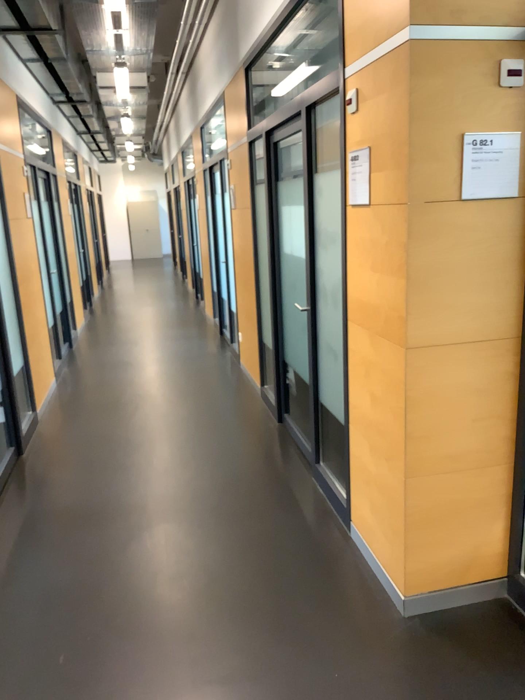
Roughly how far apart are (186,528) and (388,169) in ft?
6.54

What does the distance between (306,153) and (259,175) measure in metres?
1.21

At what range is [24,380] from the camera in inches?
166

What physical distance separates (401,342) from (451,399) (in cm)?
29

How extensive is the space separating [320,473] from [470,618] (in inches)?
53.8

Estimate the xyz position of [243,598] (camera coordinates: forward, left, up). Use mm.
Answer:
(2428, 74, -1062)

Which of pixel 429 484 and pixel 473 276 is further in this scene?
pixel 429 484

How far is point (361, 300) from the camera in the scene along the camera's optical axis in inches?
91.5

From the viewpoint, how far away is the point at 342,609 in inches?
92.0

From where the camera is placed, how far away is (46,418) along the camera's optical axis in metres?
4.66

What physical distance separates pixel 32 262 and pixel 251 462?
2.37 m

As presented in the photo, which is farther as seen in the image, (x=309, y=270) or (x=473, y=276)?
(x=309, y=270)

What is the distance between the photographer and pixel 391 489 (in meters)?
2.28

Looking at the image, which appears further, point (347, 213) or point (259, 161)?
point (259, 161)

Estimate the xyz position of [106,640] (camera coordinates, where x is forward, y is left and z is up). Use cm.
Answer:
(224, 59, -114)

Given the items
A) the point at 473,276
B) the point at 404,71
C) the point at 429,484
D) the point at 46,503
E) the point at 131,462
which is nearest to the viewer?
the point at 404,71

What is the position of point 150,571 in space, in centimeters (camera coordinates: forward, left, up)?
(265, 50, -103)

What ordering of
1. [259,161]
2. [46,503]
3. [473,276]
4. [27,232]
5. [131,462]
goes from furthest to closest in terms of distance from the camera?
[27,232]
[259,161]
[131,462]
[46,503]
[473,276]

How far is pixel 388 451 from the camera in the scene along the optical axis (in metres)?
2.27

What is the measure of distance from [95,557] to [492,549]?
177 cm

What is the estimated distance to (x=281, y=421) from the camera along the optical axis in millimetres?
4414

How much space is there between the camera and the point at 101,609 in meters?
2.41

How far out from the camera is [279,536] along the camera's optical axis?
9.48 feet
